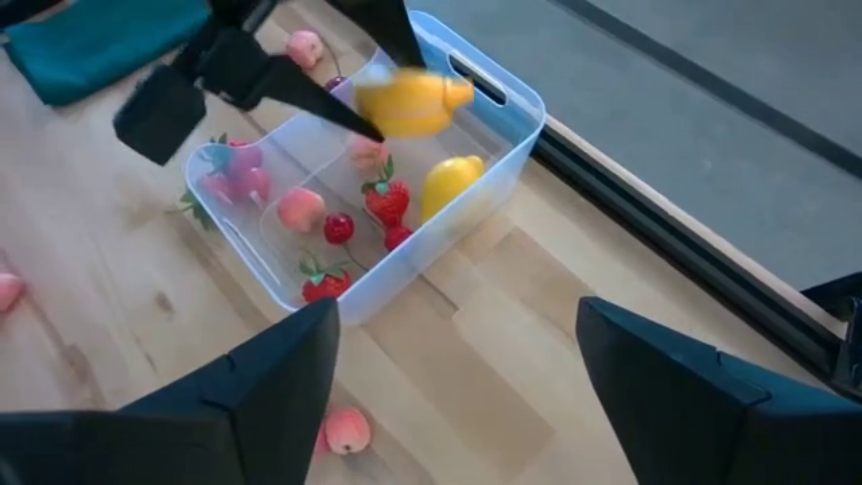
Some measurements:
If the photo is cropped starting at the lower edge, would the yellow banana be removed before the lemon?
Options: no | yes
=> no
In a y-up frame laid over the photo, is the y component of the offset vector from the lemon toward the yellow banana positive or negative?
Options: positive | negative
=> positive
